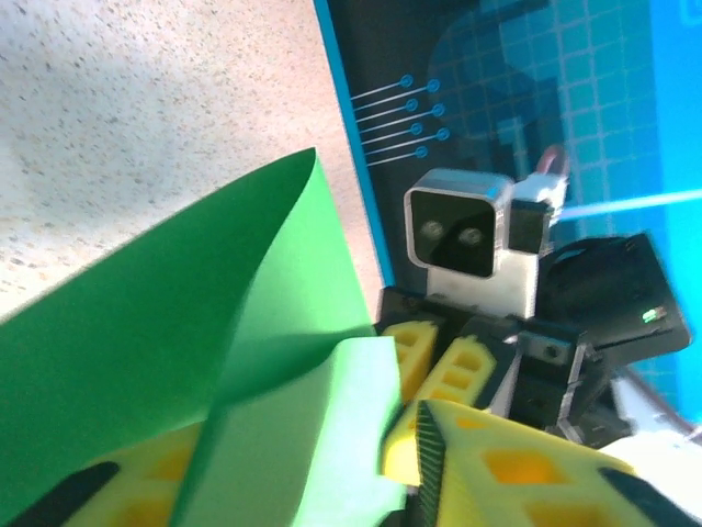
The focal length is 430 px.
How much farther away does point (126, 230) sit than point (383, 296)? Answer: By about 7.9 centimeters.
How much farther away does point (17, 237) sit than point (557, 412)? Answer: By about 5.1 centimeters.
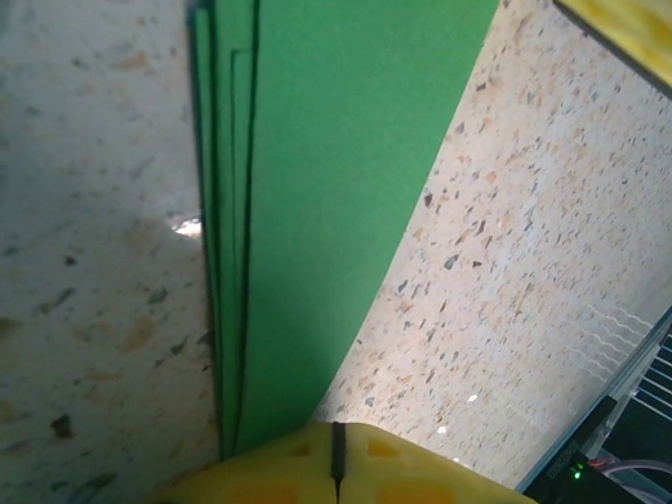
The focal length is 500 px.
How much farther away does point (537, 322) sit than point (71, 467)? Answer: By about 11.1 centimeters.
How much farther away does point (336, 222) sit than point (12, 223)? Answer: By about 2.7 centimeters.
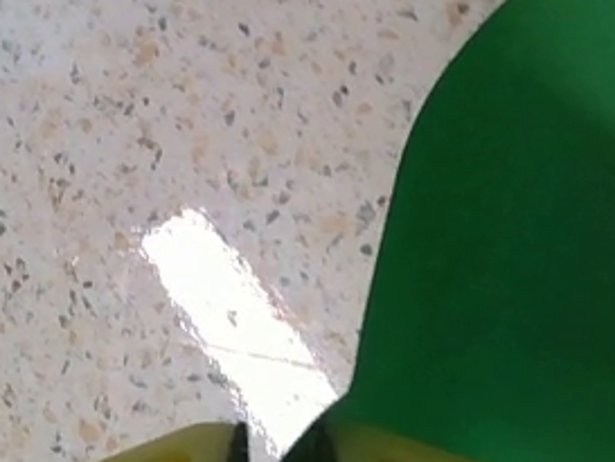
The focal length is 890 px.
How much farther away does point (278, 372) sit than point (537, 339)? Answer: By about 2.1 centimeters.
